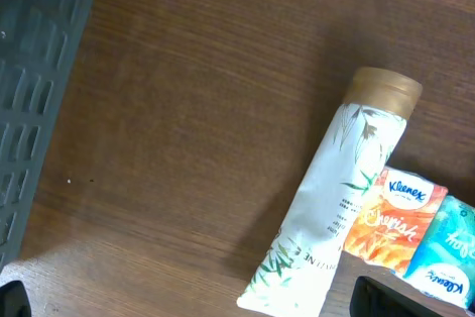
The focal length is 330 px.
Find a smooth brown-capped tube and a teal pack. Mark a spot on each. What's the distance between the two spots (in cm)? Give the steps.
Smooth brown-capped tube: pixel (383, 89), depth ≈ 23.0 cm
Teal pack: pixel (468, 236), depth ≈ 24.4 cm
Gap in the image plane ≈ 12.9 cm
Depth gap = 24.4 - 23.0 = 1.4 cm
Distance = √(gap in the image plane² + depth gap²) = √(12.9² + 1.4²) = 13.0 cm
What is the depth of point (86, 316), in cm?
31.4
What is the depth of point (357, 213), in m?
0.241
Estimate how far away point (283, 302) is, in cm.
26.5
